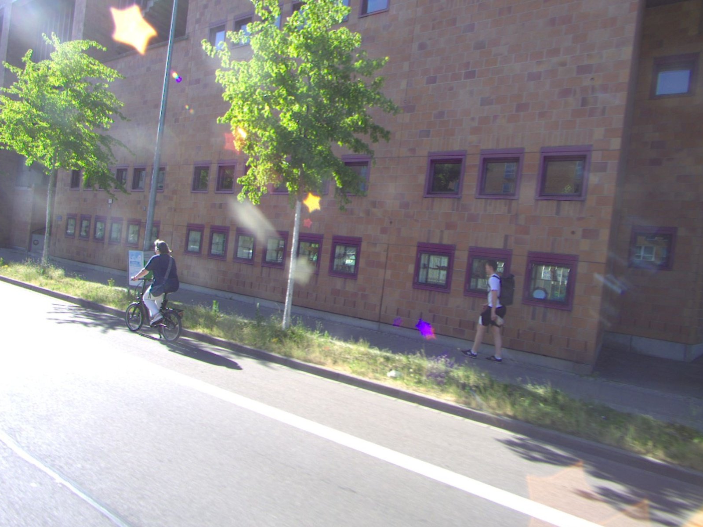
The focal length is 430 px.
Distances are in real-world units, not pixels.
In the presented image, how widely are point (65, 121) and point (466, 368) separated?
45.8ft

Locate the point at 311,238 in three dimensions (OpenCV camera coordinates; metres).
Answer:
(-1.08, -0.65, 11.63)

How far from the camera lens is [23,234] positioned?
2369 centimetres

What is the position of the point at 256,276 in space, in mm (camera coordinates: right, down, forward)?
(-2751, 356, 12613)

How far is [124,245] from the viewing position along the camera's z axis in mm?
16487

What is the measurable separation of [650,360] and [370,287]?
6547mm

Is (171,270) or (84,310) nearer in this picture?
(171,270)

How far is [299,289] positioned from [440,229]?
13.8 feet

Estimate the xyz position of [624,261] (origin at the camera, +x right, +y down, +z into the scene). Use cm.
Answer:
(679, -3, 1080)

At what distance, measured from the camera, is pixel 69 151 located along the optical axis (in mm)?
13564

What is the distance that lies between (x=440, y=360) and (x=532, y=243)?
9.81 feet

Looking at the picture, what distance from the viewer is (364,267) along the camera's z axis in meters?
10.7

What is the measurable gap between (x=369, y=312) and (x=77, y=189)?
15339 millimetres

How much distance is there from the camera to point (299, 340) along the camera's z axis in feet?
25.9

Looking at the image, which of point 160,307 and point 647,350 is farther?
point 647,350

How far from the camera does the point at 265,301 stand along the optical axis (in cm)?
1239

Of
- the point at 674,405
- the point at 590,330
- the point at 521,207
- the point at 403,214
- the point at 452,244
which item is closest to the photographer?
the point at 674,405

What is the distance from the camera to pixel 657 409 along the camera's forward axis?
243 inches

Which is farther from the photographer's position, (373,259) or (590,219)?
(373,259)

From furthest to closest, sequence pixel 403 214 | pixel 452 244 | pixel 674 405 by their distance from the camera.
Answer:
pixel 403 214 > pixel 452 244 > pixel 674 405

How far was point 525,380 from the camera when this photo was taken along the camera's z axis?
701 centimetres

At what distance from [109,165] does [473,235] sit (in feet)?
40.1

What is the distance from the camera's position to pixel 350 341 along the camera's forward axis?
872 centimetres
